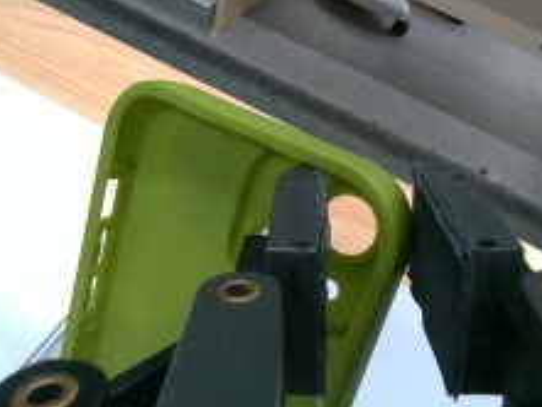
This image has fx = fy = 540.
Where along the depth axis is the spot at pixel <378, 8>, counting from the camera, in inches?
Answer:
65.6 inches, roughly.
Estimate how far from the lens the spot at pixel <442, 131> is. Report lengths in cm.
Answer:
Close to 146.5 centimetres.
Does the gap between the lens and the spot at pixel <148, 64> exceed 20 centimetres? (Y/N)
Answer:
Y
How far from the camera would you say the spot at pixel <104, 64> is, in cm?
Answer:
I'd say 37.1 centimetres.
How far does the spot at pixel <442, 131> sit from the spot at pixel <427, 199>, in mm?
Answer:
~1467 millimetres
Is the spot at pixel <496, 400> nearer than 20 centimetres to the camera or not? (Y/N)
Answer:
N
